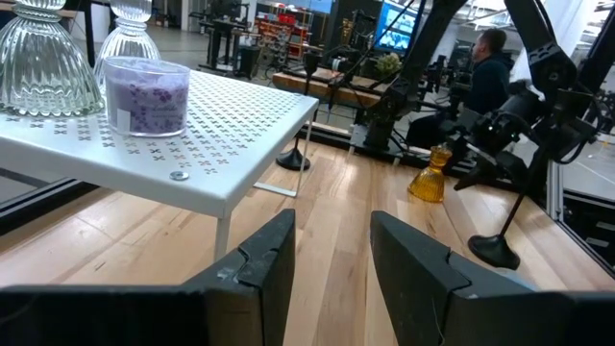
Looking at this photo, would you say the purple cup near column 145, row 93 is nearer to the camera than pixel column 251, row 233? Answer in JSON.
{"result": true}
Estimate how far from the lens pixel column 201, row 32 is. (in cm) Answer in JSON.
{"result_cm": 416.3}
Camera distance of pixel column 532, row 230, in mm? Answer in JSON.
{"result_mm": 601}
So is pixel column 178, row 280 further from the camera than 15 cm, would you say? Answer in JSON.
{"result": true}
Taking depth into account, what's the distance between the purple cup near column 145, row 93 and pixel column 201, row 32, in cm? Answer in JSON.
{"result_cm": 459.1}
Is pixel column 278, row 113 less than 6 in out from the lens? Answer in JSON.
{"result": false}
